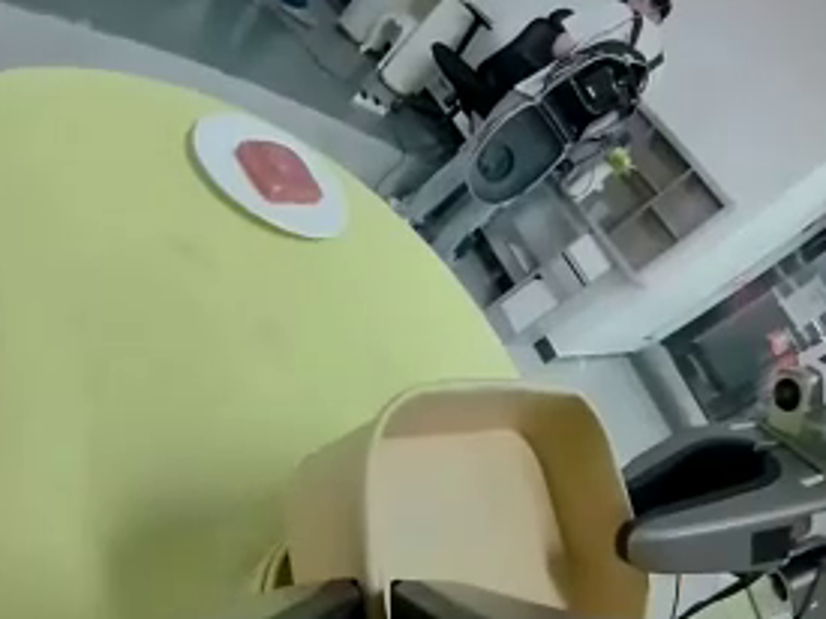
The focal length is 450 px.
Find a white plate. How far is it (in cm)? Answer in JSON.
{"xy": [214, 142], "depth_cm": 33.7}
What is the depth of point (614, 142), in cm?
200.3
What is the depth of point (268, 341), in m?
0.281
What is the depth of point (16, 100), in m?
0.230
